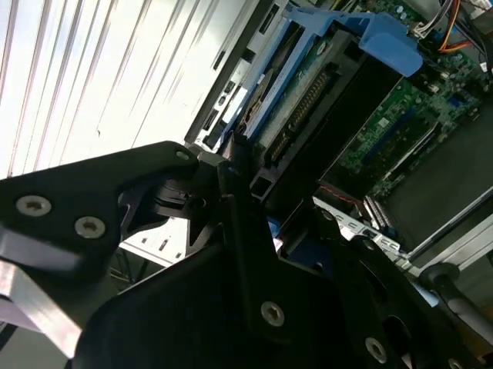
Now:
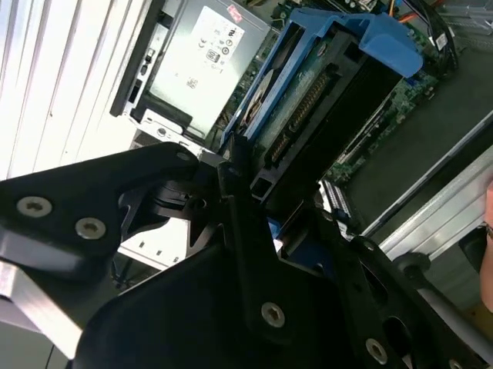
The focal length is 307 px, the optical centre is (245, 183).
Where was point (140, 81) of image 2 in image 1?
[215, 111]
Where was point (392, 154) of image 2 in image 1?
[435, 172]
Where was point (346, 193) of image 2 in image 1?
[386, 207]
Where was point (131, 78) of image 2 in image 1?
[207, 109]
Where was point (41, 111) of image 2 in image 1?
[90, 127]
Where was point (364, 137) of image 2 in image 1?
[406, 155]
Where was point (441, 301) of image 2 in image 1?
[472, 311]
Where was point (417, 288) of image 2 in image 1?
[448, 297]
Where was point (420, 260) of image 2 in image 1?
[450, 270]
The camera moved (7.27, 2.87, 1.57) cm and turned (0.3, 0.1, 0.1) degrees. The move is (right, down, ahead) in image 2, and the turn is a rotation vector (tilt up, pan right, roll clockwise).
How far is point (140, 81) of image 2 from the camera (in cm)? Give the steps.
Match in image 1: (215, 111)
Lens distortion: small
Corrected for the turn = (215, 111) rotated by (-0.3, -0.1, -0.1) degrees = (214, 113)
Disparity in x = 214 - 140 = 74 px
Pixels from centre = 214 - 245 = -31 px
Depth = (focal length · move right - pixels from centre · move ahead) / disparity = (307 · 7.27 - (-31) · 1.57) / 74 = (2231.89 - (-48.67)) / 74 = 2280.56 / 74 = 30.8 cm
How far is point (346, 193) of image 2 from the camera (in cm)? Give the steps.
Match in image 1: (386, 207)
Lens distortion: small
Corrected for the turn = (386, 207) rotated by (-0.3, -0.1, -0.1) degrees = (385, 208)
Disparity in x = 385 - 346 = 39 px
Pixels from centre = 385 - 245 = 140 px
Depth = (focal length · move right - pixels from centre · move ahead) / disparity = (307 · 7.27 - 140 · 1.57) / 39 = (2231.89 - 219.8) / 39 = 2012.09 / 39 = 51.6 cm
